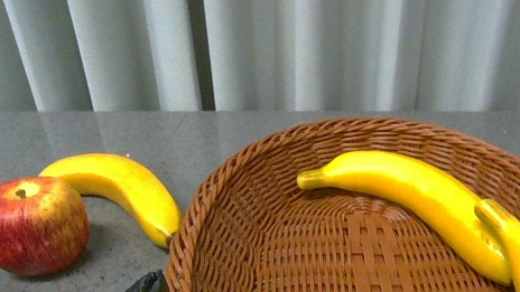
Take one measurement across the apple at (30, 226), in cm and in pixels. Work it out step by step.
True size: about 7.3 cm
Endpoints: (20, 178), (41, 274)
Size in pixels = sqrt((41 - 20)^2 + (274 - 178)^2) = 98 px
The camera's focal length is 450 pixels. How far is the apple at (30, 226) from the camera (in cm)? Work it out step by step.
Distance from the camera = focal length * true size / size in pixels = 450 * 7.3 / 98 = 33.5 cm
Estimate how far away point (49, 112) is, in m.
0.63
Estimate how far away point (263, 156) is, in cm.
37.3
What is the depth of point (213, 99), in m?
0.65
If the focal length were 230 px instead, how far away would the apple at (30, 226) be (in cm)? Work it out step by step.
Distance from the camera = focal length * true size / size in pixels = 230 * 7.3 / 98 = 17.1 cm
